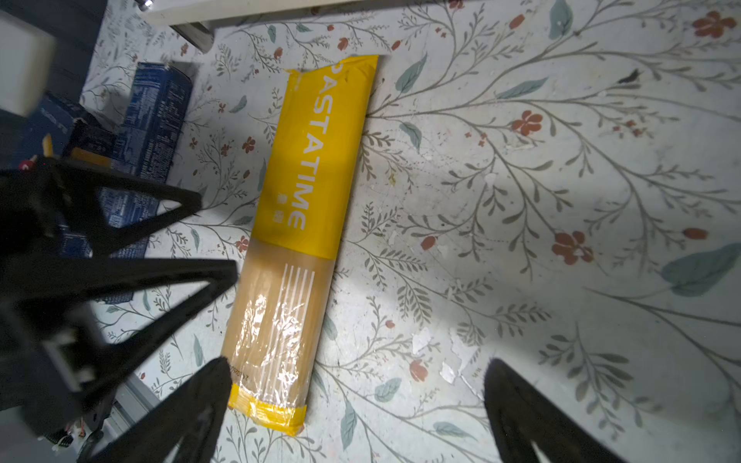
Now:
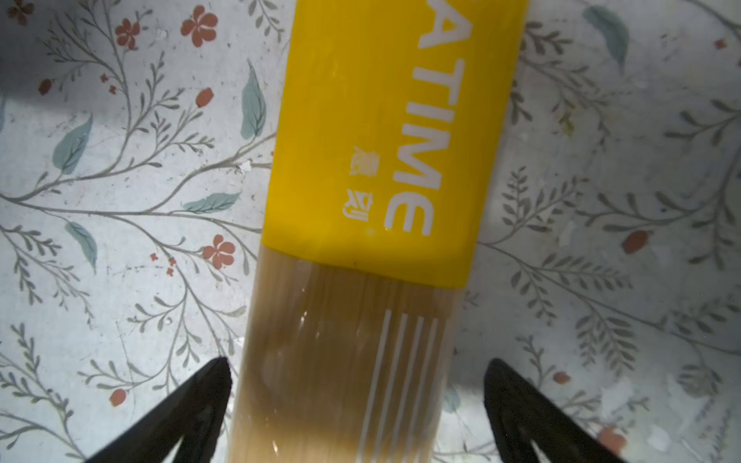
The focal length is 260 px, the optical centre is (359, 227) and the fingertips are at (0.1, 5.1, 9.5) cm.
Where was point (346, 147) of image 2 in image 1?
[276, 192]
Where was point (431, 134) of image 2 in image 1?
[306, 187]
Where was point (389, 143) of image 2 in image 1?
[290, 190]
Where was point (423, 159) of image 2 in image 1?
[302, 197]
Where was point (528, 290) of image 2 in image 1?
[373, 269]
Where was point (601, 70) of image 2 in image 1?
[408, 152]
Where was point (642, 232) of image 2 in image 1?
[432, 237]
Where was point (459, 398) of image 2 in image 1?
[337, 332]
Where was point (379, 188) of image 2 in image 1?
[286, 209]
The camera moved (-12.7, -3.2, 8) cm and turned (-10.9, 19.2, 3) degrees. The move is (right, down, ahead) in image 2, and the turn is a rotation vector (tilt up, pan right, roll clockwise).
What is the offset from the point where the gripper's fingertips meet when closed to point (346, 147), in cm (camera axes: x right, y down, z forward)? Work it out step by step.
Match in image 1: (276, 192)
Lens distortion: small
Without the rotation = (276, 192) rotated by (10.9, -19.2, -3) degrees = (152, 135)
Shift in x = 152 - 346 = -194 px
Pixels from centre = 152 - 359 = -207 px
Depth = (focal length · move right - pixels from centre · move ahead) / shift = (260 · (-12.7) - (-207) · 8) / (-194) = (-3302 - (-1656)) / (-194) = -1646 / (-194) = 8.5 cm
Right of the camera ≈ -0.4 cm
Down from the camera ≈ -2.4 cm
From the fingertips = (right, down, depth) - fingertips = (-0.4, -2.4, 8.5) - (0.1, 5.1, 9.5) = (-0.5, -7.5, -1.0) cm
Between the fingers? no
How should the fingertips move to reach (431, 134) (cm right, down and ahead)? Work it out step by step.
Match in image 1: (306, 187)
Lens distortion: small
Without the rotation = (306, 187) rotated by (10.9, -19.2, -3) degrees = (194, 130)
Shift in x = 194 - 431 = -237 px
Pixels from centre = 194 - 359 = -165 px
Depth = (focal length · move right - pixels from centre · move ahead) / shift = (260 · (-12.7) - (-165) · 8) / (-237) = (-3302 - (-1320)) / (-237) = -1982 / (-237) = 8.4 cm
Right of the camera ≈ 2.3 cm
Down from the camera ≈ -2.8 cm
From the fingertips = (right, down, depth) - fingertips = (2.3, -2.8, 8.4) - (0.1, 5.1, 9.5) = (2.2, -7.9, -1.1) cm
Between the fingers? no
